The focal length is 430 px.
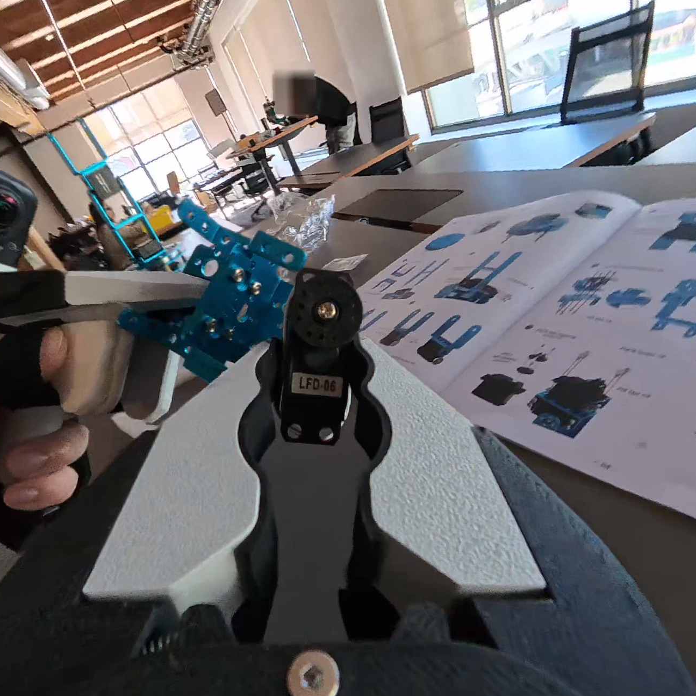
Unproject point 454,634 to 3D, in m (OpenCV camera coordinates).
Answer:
(0.016, 0.044, 0.064)

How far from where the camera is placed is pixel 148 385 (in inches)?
7.82

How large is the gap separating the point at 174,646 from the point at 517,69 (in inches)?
198.58

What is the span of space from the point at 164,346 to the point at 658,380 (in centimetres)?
25.0

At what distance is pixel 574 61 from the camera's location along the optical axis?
99.06 inches

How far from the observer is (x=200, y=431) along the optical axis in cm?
9.0

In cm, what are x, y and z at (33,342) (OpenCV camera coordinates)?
(-12.8, -0.2, 16.8)

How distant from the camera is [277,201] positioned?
2.968 feet

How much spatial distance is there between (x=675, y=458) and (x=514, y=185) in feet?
1.517

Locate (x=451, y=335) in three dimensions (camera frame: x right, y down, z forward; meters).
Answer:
(0.074, -0.007, 0.323)

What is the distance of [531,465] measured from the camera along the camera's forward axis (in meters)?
0.218

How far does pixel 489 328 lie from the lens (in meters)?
0.322

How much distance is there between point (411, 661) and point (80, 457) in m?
0.218

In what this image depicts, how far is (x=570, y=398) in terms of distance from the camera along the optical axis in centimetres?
24.5

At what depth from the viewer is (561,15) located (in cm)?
361.8

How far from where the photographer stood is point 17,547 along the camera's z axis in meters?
0.185
